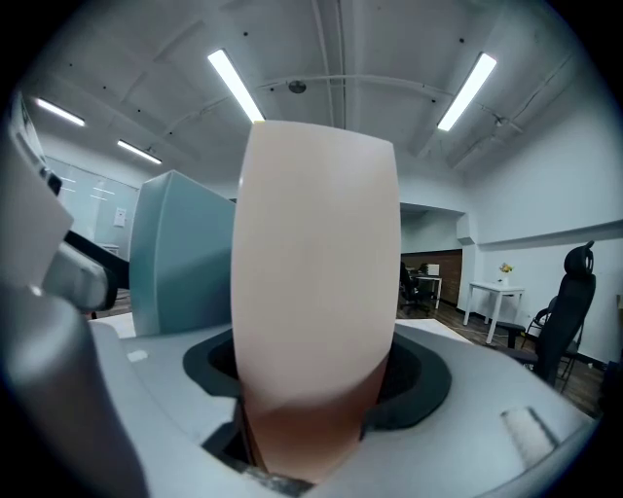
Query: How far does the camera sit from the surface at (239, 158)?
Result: 301.0 cm.
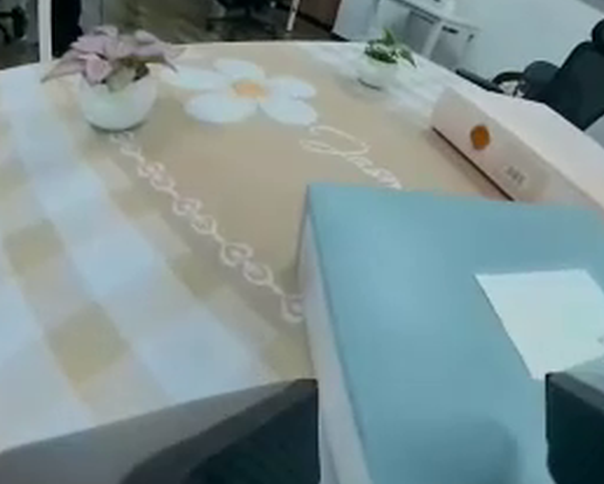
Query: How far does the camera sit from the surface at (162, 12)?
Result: 299.2 cm.
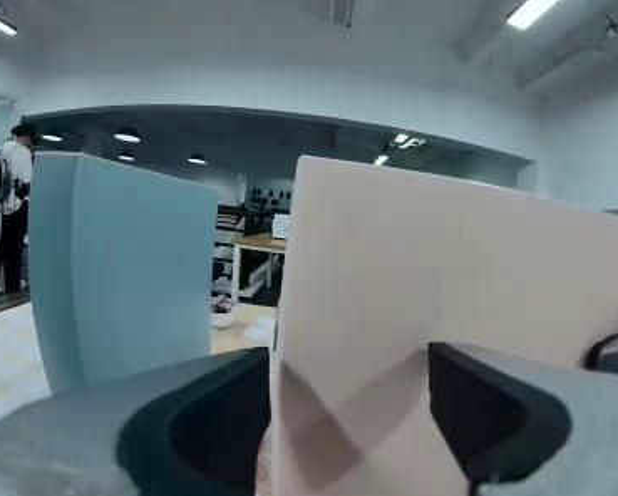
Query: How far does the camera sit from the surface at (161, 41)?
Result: 244.2 cm.
